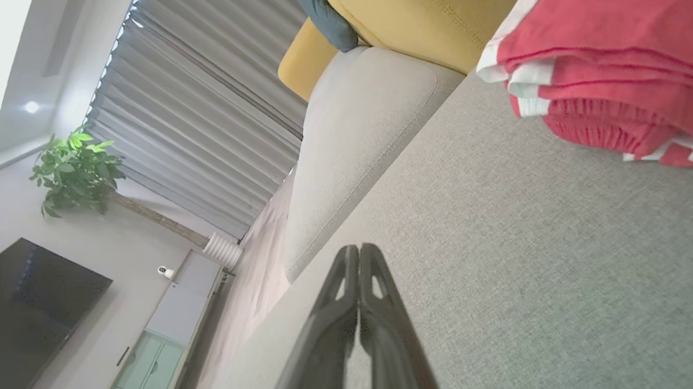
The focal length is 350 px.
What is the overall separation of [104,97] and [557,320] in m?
4.52

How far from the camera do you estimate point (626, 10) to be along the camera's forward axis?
5.20 inches

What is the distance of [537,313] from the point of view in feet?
0.55

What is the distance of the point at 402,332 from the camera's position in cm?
7.0

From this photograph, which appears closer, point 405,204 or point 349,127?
point 405,204

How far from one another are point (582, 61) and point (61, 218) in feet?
12.77

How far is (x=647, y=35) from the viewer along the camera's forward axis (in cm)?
12.0

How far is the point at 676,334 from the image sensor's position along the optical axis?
4.71 inches

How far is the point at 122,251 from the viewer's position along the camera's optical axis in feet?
10.29

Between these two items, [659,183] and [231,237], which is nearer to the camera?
[659,183]

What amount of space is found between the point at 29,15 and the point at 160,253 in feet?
7.08

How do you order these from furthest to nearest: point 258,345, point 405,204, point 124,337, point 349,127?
point 124,337 > point 349,127 > point 258,345 > point 405,204

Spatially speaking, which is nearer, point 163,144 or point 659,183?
point 659,183

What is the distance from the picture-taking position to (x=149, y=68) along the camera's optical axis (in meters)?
3.60

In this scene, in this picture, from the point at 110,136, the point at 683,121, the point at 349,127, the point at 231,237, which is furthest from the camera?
the point at 231,237

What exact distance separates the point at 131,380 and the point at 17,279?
1.17 m

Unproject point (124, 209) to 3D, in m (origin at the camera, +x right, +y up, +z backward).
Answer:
(-2.270, -0.160, -3.556)

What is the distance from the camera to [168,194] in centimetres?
414.9

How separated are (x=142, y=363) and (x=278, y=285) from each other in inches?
44.12

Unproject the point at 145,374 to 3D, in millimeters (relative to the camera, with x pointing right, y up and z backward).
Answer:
(-1287, -1153, -2105)

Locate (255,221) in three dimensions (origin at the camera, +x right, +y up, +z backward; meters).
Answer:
(-1.116, -0.332, -4.255)

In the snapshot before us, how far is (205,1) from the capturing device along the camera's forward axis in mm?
3410

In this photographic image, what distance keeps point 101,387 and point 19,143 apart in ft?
8.72
